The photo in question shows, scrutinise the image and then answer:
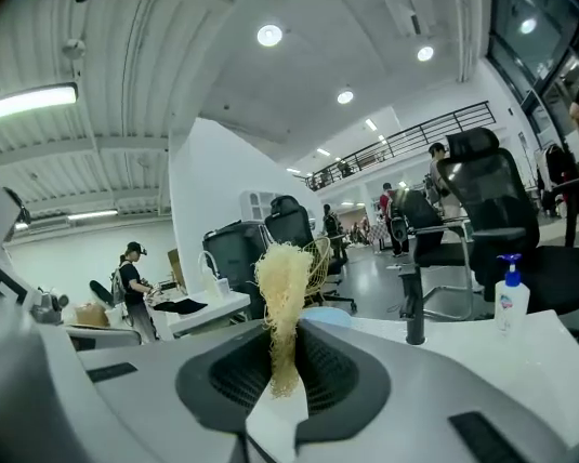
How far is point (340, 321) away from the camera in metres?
0.422

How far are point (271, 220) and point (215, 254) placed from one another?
635mm

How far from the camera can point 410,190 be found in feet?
3.970

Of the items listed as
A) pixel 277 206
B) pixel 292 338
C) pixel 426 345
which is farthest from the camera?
pixel 277 206

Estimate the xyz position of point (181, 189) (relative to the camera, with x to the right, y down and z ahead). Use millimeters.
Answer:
(-1213, -480, 1628)

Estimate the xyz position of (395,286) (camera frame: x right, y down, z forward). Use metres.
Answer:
(1.188, 0.600, 1.584)

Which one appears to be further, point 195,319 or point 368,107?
point 368,107

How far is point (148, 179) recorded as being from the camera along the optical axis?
2.667 m

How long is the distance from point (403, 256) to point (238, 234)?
2871 millimetres

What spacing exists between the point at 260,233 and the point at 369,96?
6013 mm

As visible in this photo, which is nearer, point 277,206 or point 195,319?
point 195,319

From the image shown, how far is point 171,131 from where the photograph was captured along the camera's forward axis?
165.5cm

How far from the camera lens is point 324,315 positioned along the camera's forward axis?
474 millimetres

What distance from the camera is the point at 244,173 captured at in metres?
3.206

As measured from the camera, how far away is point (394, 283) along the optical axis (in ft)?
5.427

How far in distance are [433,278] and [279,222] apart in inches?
69.03

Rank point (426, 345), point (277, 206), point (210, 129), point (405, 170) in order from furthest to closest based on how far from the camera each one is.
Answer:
point (405, 170) → point (210, 129) → point (277, 206) → point (426, 345)

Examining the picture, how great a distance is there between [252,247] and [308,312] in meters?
1.072

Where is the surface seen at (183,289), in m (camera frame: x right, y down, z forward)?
(-1.180, 0.633, 1.567)

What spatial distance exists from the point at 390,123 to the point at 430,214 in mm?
5447

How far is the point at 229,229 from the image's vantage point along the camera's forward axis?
4.707ft

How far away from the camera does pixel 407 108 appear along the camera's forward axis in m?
3.952

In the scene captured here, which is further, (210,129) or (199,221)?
(210,129)
